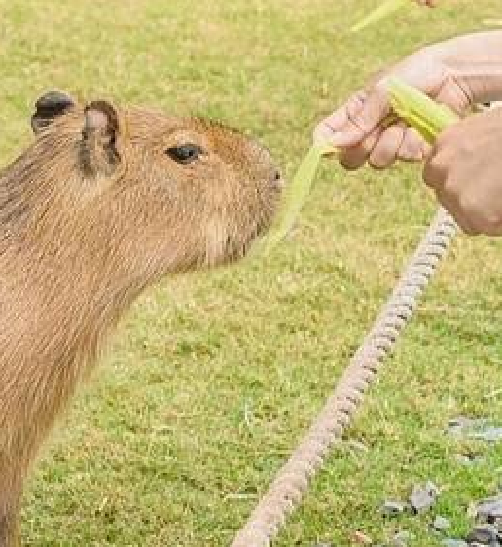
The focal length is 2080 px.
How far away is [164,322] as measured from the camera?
3788 mm

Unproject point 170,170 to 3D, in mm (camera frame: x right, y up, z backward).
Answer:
(-106, 136, -2732)

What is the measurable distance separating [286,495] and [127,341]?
5.65 feet

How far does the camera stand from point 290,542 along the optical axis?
3.01m

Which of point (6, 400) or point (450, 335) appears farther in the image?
point (450, 335)

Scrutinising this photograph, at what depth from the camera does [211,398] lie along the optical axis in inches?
137

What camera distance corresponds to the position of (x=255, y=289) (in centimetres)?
394

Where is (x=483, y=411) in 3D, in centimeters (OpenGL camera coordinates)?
(39, -23, -347)

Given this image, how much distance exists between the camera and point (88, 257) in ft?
8.74

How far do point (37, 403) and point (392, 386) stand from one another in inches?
40.2

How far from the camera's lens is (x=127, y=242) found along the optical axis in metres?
2.69

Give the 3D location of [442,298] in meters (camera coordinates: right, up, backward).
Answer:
(0.36, -0.05, -3.94)

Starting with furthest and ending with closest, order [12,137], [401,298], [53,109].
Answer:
[12,137]
[53,109]
[401,298]

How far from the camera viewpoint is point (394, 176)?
4540mm

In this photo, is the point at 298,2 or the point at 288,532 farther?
the point at 298,2

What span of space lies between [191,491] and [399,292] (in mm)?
928

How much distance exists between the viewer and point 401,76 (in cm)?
241

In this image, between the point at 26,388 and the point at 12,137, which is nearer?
the point at 26,388

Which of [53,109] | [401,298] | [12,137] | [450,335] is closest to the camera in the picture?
[401,298]

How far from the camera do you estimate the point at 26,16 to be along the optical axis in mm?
5832

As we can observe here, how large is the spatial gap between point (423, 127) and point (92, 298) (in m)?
0.63

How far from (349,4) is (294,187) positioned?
3.66 meters

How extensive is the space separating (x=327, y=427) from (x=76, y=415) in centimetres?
133
